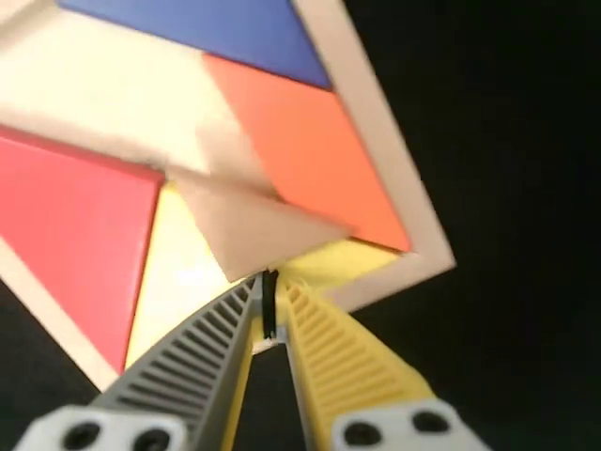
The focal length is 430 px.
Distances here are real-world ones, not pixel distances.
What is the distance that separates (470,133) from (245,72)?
0.203 ft

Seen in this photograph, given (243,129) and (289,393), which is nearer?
(243,129)

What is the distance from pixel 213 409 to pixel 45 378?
0.320 ft

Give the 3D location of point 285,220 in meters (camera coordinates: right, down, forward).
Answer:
(-0.001, 0.000, 0.118)

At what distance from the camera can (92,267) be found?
4.85 inches

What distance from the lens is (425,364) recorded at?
0.468 ft

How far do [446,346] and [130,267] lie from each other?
10.2 centimetres

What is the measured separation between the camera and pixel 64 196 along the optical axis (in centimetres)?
11.6

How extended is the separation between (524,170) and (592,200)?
0.02 meters

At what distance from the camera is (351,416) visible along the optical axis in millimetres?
72

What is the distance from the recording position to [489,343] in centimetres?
13.9

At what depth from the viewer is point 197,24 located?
10.3cm

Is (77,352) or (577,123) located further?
(77,352)

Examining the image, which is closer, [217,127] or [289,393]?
[217,127]

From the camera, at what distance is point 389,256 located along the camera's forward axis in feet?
0.41

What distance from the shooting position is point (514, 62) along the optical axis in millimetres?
109

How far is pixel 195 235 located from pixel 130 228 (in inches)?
0.70

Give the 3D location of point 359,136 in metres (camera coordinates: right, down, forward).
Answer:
(0.018, -0.022, 0.114)

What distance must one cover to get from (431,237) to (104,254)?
0.09m

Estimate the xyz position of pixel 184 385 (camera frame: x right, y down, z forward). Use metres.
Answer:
(-0.021, 0.032, 0.084)

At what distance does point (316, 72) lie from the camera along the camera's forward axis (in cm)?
10.7
